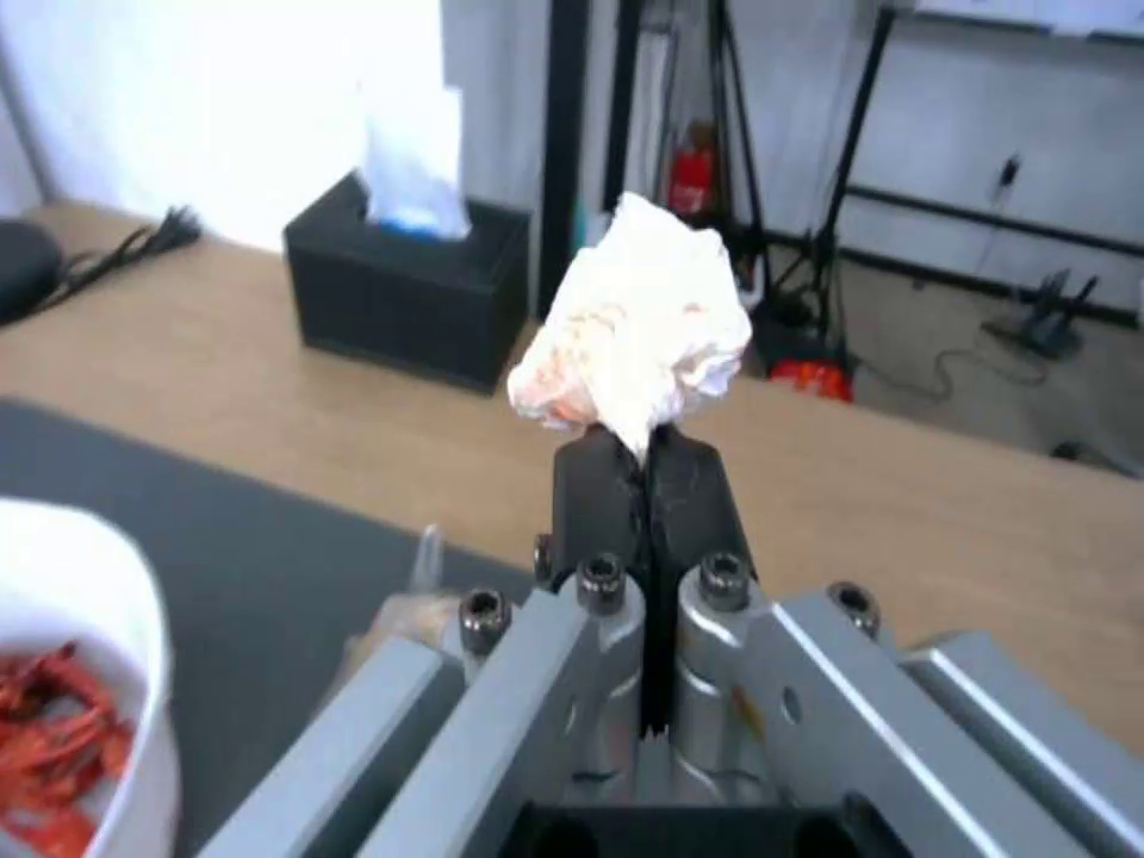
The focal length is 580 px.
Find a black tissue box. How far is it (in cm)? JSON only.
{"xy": [415, 302], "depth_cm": 50.0}
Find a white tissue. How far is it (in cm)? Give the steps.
Location: (641, 341)
Opposite edges: (559, 290), (728, 384)
Size in pixels = √((728 - 559)² + (384 - 290)²) = 193 px
True size ≈ 4.0 cm
Depth = focal length × true size / size in pixels = 580 × 4.0 / 193 = 12.0 cm
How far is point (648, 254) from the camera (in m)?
0.128
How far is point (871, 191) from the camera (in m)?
2.509
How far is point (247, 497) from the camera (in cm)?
43.3
